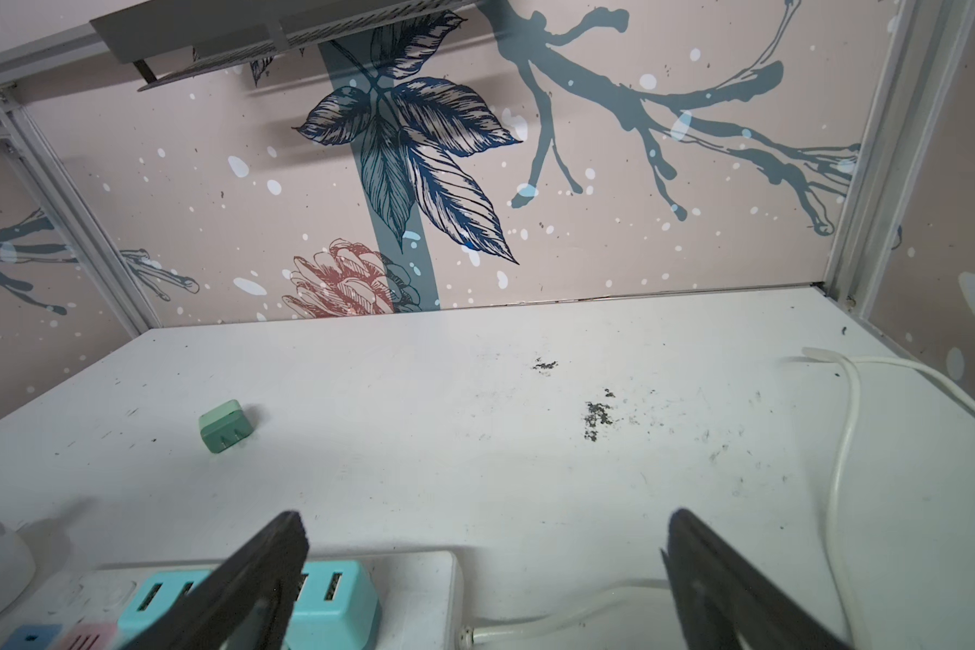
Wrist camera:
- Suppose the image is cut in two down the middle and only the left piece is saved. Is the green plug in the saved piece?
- yes
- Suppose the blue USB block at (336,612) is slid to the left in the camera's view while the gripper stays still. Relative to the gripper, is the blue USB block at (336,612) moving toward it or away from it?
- away from it
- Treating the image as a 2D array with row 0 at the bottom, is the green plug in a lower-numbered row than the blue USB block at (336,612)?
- no
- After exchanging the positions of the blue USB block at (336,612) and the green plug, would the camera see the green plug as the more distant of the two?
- no
